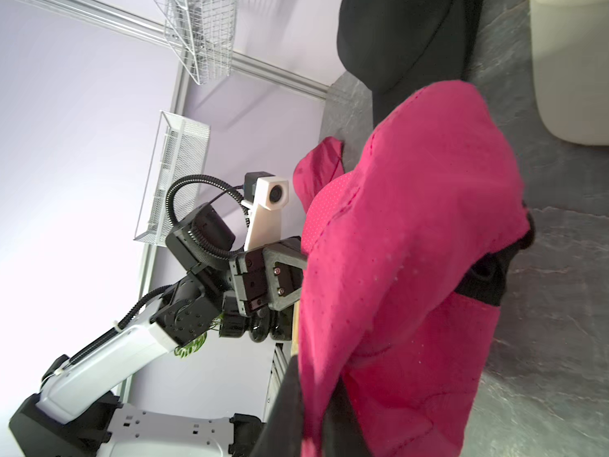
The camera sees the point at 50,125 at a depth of 64.2 cm.
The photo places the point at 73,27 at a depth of 63.5 cm.
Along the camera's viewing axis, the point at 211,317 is 35.9 cm out.
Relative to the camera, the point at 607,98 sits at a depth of 17.2 cm.
